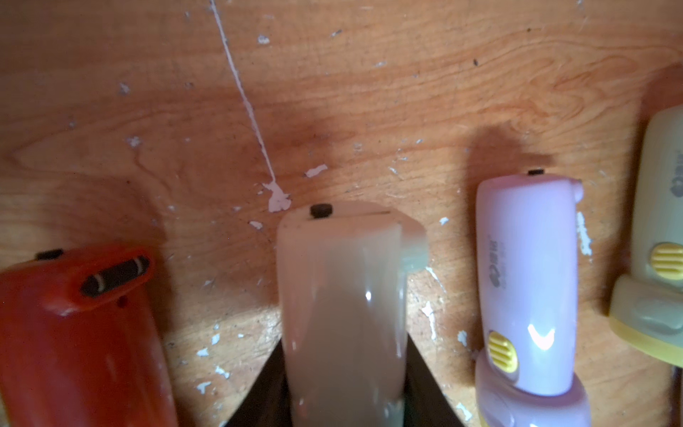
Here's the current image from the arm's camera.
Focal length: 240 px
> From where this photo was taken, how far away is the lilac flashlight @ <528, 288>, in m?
0.101 metres.
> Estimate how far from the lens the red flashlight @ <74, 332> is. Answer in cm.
7.1 centimetres.
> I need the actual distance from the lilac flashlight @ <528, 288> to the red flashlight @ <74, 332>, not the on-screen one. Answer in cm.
16.0 centimetres.
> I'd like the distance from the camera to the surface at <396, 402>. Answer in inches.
2.6 inches.
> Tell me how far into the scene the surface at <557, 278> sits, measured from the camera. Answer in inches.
3.9 inches.
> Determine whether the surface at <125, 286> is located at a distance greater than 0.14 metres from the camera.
No.
